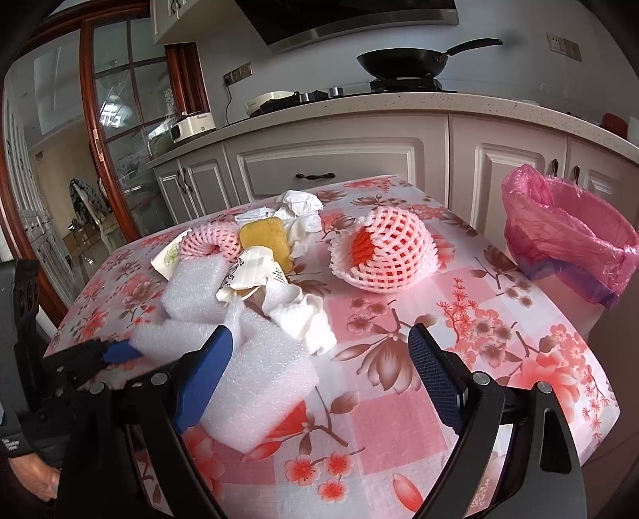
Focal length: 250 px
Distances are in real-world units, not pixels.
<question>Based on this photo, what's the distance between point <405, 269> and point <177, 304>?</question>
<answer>Around 218 millimetres</answer>
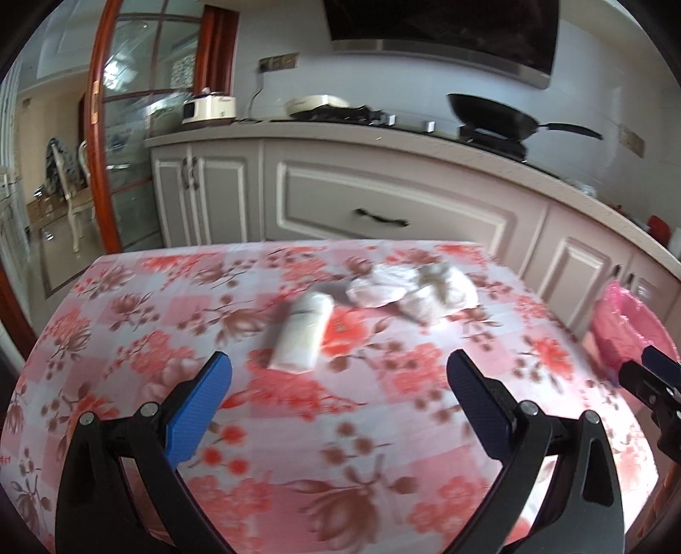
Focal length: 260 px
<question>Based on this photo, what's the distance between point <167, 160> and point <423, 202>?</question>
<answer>Around 1052 millimetres</answer>
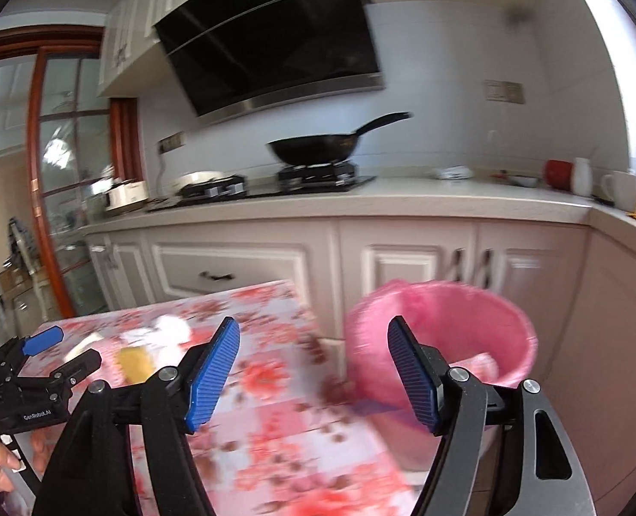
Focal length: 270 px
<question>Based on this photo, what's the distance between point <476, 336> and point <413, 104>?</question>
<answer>Around 904 millimetres</answer>
